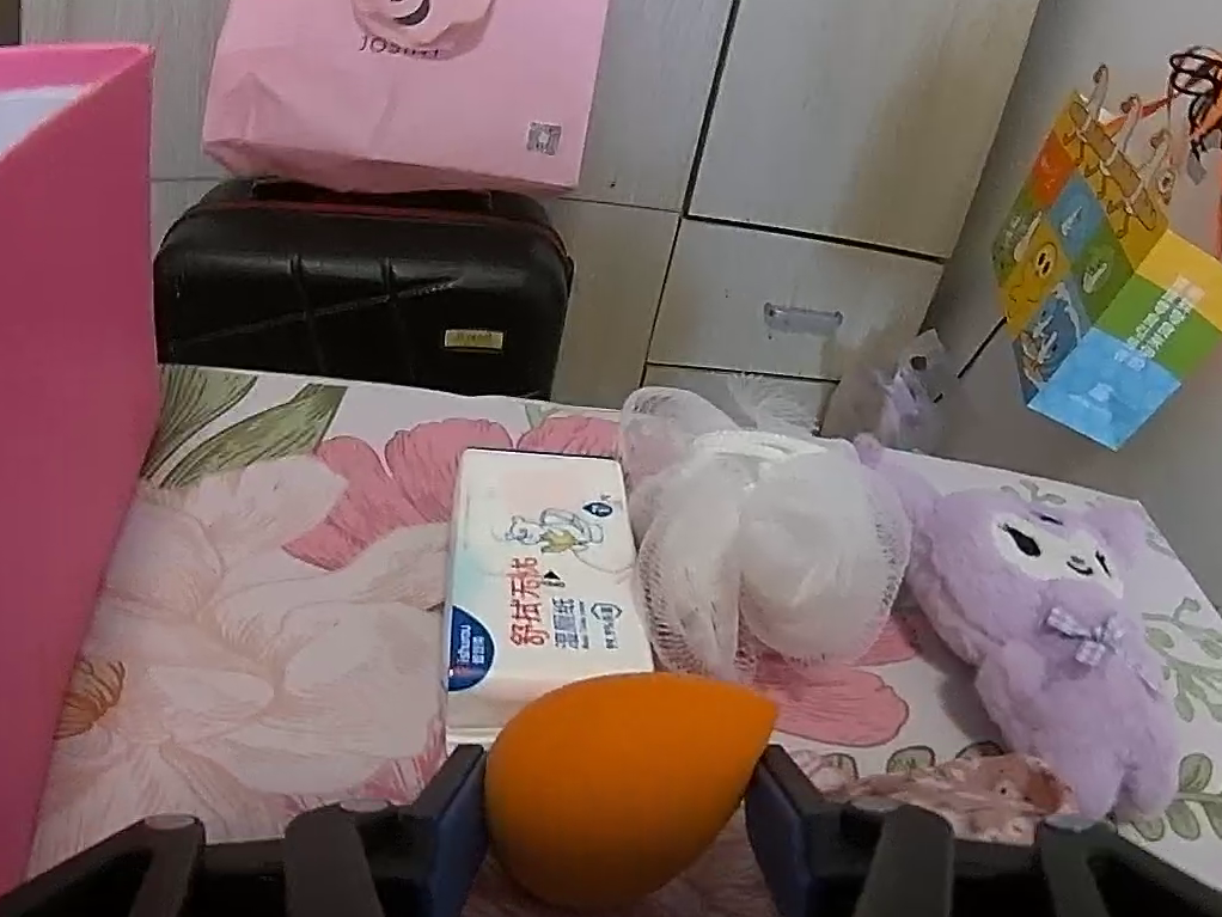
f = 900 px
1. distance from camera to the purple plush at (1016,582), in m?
Approx. 0.206 m
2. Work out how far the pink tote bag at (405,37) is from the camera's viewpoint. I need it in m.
Approx. 0.609 m
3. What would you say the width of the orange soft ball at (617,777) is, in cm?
Approx. 3.9 cm
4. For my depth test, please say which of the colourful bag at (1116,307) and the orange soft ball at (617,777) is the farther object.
The colourful bag
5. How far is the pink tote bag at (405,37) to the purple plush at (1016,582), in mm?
Approx. 639 mm
